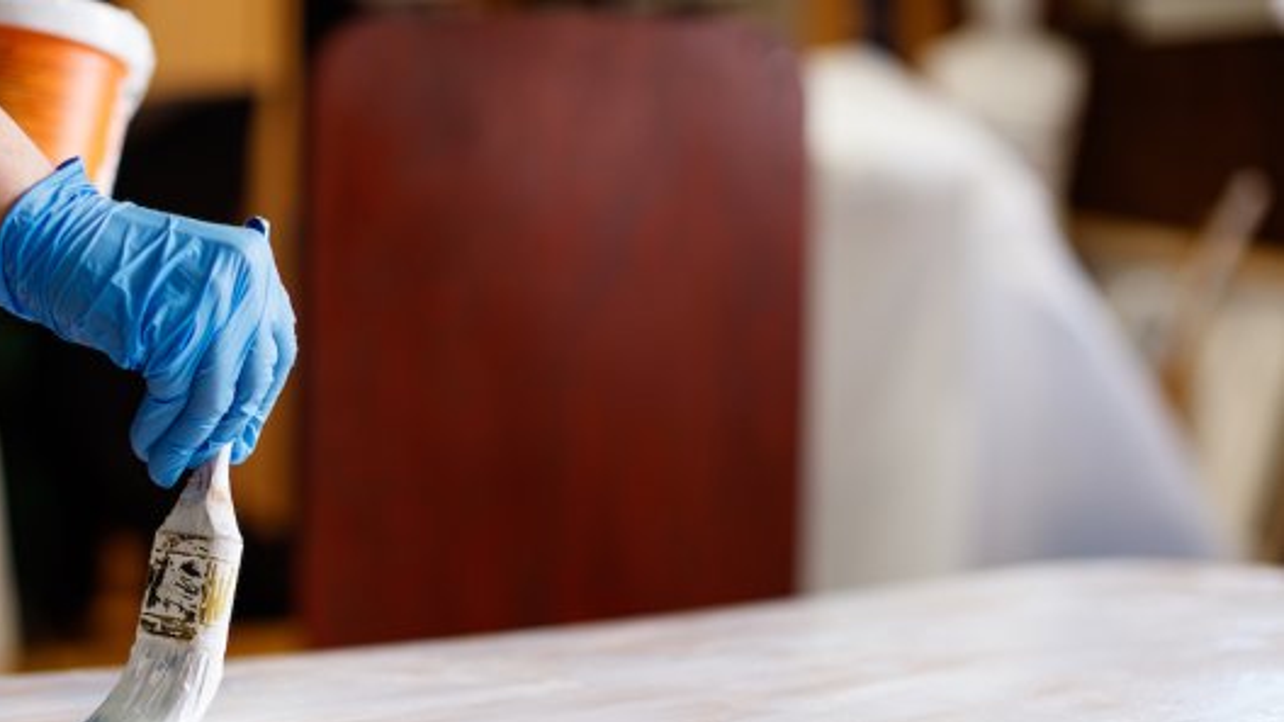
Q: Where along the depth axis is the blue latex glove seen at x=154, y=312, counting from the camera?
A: 106.0 cm
